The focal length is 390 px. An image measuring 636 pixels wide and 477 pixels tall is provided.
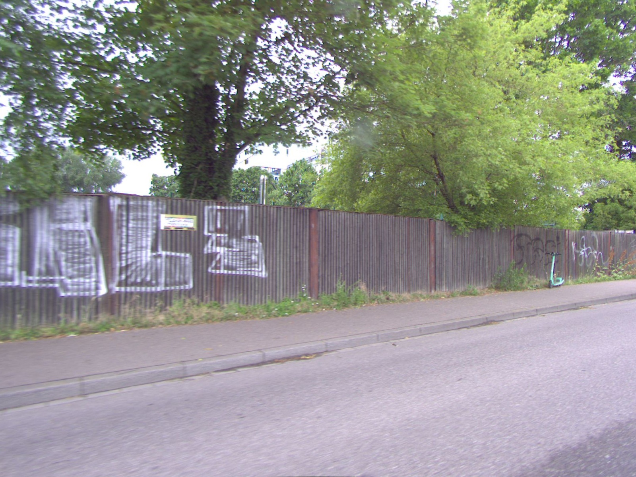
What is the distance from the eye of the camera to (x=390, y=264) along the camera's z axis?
32.5 feet

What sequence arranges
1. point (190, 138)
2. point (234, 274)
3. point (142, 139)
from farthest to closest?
point (142, 139), point (190, 138), point (234, 274)

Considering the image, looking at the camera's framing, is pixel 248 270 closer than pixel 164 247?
No

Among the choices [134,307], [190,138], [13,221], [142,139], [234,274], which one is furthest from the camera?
[142,139]

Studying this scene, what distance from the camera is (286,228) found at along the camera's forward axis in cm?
814

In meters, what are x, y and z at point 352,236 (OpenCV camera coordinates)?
(0.81, -0.05, 9.20)

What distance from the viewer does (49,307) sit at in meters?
5.90

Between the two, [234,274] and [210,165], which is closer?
[234,274]

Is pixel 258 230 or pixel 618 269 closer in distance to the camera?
pixel 258 230

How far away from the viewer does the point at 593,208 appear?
3383cm

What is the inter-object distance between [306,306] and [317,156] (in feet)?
21.7

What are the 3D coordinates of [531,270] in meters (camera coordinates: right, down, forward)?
(7.68, 1.09, 14.03)

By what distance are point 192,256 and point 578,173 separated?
944 cm

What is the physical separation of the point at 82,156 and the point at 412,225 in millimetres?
8227

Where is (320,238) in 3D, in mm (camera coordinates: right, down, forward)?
(60, -3, 8639)

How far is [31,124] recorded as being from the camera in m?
5.50

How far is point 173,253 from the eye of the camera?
22.3 ft

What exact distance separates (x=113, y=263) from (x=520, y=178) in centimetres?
901

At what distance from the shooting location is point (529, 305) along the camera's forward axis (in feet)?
29.4

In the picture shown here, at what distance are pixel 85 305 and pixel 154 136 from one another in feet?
14.9

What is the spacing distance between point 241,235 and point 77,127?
366cm

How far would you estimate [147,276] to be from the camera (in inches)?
259

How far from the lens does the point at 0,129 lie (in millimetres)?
5078
